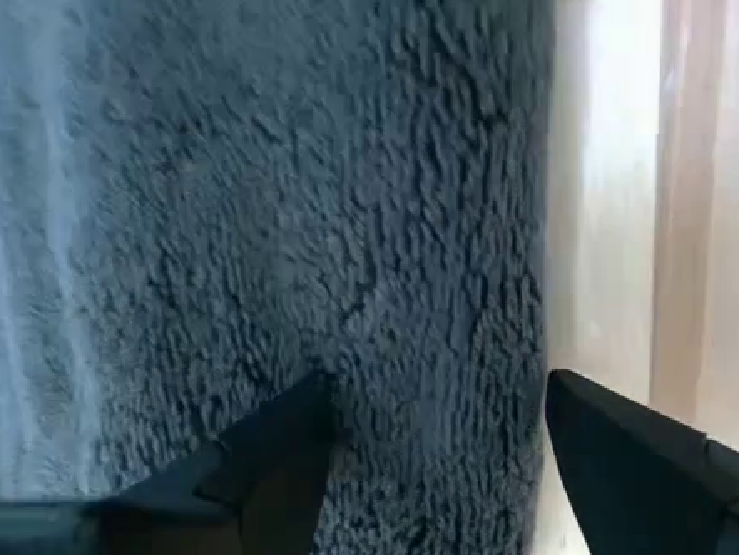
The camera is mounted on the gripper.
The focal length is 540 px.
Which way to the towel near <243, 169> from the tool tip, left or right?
left
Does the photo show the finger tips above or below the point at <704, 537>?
Above.
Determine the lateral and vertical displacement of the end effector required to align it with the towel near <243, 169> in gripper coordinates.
1.7 in to the left, 1.7 in up.
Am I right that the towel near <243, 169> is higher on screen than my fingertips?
Yep.
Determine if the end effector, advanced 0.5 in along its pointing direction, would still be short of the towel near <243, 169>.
Yep.
